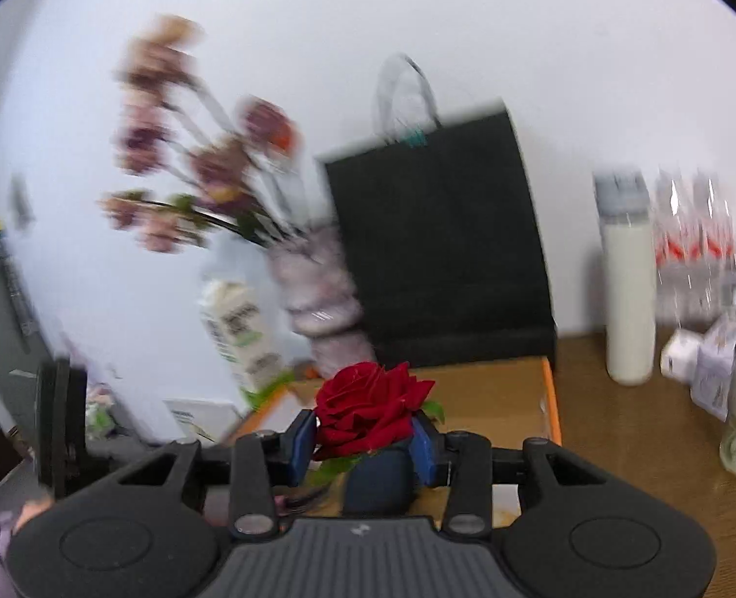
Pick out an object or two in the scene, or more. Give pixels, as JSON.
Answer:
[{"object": "red rose", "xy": [371, 405]}]

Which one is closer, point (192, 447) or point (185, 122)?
point (192, 447)

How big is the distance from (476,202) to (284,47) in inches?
15.56

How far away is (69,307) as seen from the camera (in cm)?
122.0

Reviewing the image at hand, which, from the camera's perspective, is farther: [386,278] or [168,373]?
[168,373]

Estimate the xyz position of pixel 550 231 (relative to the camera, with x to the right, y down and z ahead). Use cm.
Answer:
(25.0, -9.7, 44.8)

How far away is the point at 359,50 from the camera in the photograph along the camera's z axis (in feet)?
1.424

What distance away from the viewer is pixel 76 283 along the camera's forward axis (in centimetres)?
109.4

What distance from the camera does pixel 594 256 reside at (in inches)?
17.09

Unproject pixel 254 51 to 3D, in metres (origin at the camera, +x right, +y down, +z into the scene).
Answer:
(-0.184, -0.417, 0.481)

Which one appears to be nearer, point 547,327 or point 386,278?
point 547,327

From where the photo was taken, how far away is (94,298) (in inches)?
42.07

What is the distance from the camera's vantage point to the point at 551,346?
0.395 meters

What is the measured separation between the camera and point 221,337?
0.489 metres

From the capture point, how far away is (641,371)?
320 mm

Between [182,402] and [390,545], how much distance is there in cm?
122.0

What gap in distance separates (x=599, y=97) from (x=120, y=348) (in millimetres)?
1509

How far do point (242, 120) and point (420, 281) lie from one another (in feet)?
0.951
